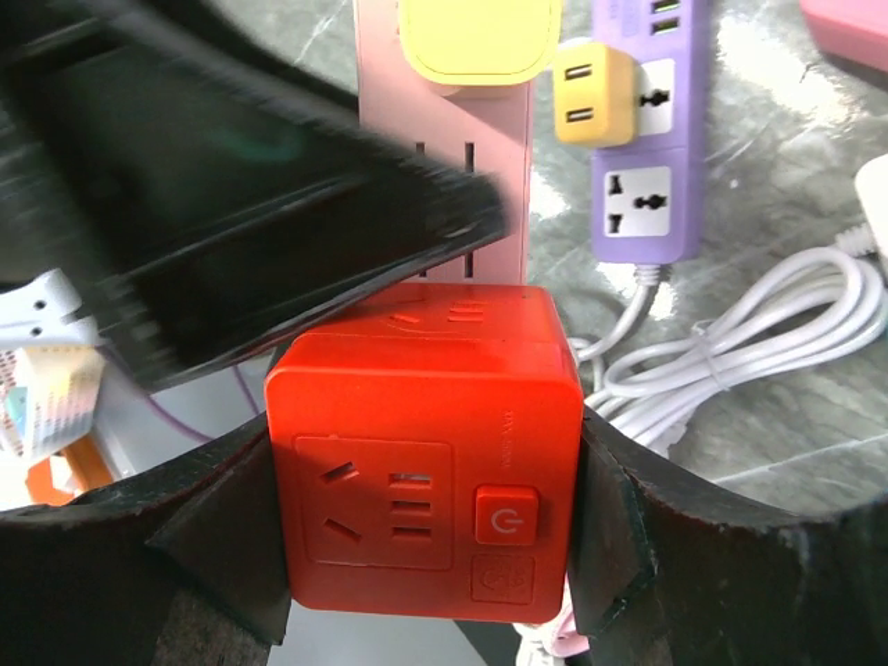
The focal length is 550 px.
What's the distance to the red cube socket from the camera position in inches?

3.9 in

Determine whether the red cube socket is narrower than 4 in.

yes

